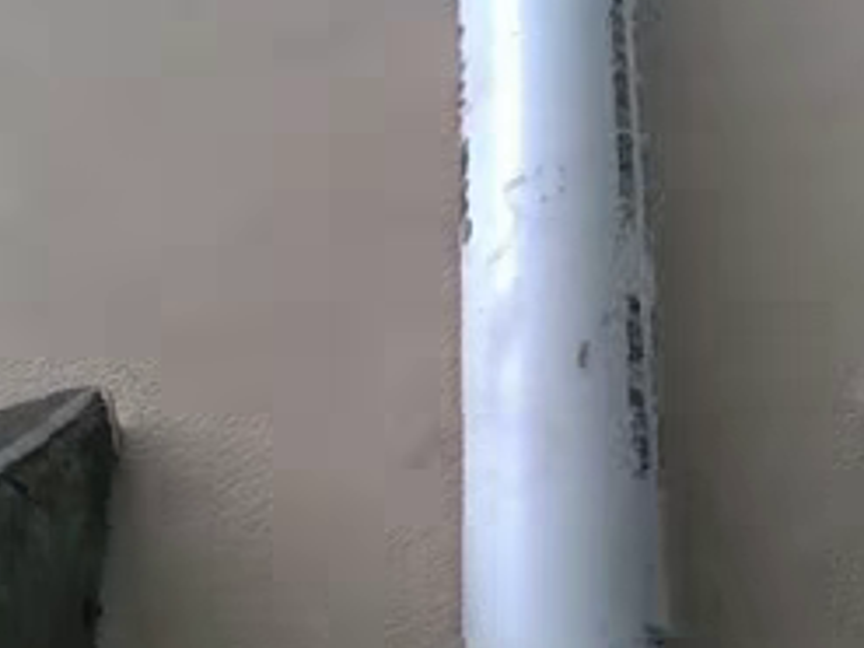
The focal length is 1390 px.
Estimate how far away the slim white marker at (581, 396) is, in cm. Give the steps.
Real size ≈ 1.3 cm
Endpoints: (465, 398), (657, 395)
Size in the image = sqrt((657 - 465)^2 + (398 - 395)^2) = 192 px
Distance = focal length * real size / size in the image = 1390 * 1.3 / 192 = 9.4 cm
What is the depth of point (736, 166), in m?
0.11
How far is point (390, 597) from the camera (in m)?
0.10
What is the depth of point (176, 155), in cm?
11.6
